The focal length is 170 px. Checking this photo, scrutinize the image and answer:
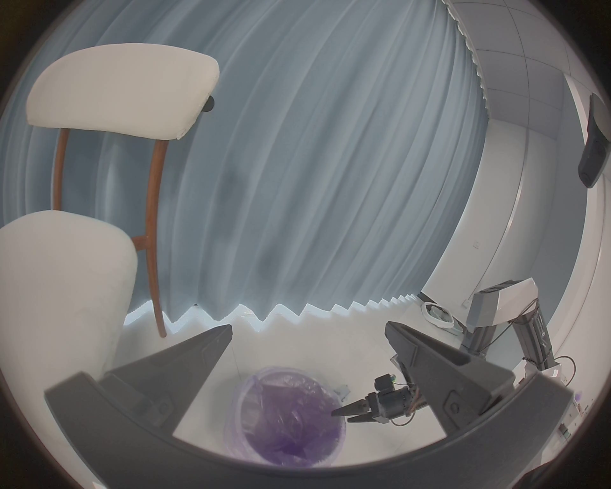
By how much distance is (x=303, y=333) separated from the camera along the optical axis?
2.514 feet

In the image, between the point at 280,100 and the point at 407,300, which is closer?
the point at 280,100

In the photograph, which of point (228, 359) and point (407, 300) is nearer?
point (228, 359)

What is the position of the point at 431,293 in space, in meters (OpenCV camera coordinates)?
(1.642, 0.619, 1.778)

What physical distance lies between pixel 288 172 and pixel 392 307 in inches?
58.77

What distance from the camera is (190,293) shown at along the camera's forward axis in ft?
1.772

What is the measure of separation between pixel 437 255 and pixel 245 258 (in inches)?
79.00

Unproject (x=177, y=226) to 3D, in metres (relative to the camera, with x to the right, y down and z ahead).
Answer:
(-0.341, -0.050, 0.375)

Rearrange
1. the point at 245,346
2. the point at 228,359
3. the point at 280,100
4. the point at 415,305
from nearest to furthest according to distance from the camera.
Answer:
the point at 280,100
the point at 228,359
the point at 245,346
the point at 415,305

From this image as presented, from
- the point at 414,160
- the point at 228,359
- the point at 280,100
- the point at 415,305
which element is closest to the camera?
the point at 280,100

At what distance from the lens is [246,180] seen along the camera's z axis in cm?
41.8

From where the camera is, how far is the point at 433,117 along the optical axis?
0.618 metres

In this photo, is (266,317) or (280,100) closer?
(280,100)

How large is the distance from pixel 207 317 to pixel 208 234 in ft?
1.239

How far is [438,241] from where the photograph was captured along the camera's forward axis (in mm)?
1415

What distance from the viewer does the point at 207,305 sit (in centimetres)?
57.7

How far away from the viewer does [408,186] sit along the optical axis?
0.773 m

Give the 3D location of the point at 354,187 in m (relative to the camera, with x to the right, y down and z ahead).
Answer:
(0.201, -0.233, 0.636)

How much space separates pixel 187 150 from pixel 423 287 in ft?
8.396

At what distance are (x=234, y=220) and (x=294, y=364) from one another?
1.950 feet

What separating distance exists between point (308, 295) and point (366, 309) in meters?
0.673

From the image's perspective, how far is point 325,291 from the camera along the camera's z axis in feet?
2.993

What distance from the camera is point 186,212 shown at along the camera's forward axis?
1.274ft
